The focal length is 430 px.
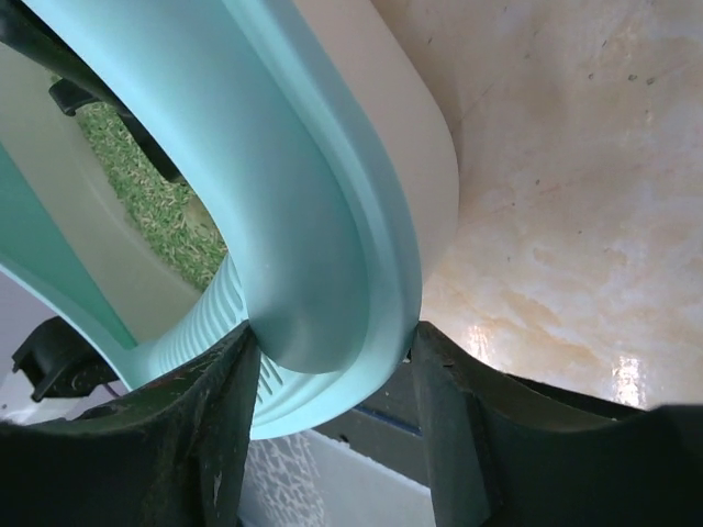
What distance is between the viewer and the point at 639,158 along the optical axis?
14.8 cm

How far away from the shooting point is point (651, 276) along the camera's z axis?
0.531 ft

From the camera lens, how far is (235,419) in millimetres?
108

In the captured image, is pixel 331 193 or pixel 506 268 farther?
pixel 506 268

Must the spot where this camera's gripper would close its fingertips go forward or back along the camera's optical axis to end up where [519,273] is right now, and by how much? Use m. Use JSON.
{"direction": "forward", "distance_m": 0.050}

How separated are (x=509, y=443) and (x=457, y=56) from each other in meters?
0.16

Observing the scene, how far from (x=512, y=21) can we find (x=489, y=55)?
14 mm

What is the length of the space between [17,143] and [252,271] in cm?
38.6

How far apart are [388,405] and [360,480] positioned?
0.12 m

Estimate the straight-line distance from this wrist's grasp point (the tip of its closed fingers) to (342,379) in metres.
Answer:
0.02

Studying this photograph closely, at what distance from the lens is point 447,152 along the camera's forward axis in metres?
0.18

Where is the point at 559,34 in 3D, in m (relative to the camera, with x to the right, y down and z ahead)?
(0.072, -0.080, 0.147)

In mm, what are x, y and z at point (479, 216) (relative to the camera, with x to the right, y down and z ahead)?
(59, -23, 199)

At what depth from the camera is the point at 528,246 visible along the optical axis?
0.19 metres

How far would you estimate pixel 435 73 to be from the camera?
0.18 meters

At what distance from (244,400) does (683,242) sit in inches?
6.18

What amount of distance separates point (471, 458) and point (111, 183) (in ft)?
1.35

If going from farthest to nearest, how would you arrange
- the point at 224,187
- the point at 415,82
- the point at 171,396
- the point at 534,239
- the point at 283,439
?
the point at 283,439 > the point at 534,239 > the point at 415,82 > the point at 224,187 > the point at 171,396

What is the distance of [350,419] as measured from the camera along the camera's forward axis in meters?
0.35

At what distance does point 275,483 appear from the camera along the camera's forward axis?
0.55 metres

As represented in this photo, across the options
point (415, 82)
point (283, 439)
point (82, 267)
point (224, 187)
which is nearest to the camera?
point (224, 187)

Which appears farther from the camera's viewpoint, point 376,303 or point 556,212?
point 556,212

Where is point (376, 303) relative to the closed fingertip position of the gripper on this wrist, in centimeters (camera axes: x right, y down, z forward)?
(1.1, -0.9, -2.1)

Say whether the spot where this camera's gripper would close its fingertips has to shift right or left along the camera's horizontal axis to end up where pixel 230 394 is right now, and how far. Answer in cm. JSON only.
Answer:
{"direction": "left", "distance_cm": 2.5}

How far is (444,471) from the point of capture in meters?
0.10

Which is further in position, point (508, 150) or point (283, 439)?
point (283, 439)

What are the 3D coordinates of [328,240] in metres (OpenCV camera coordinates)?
(-0.006, -0.007, 0.117)
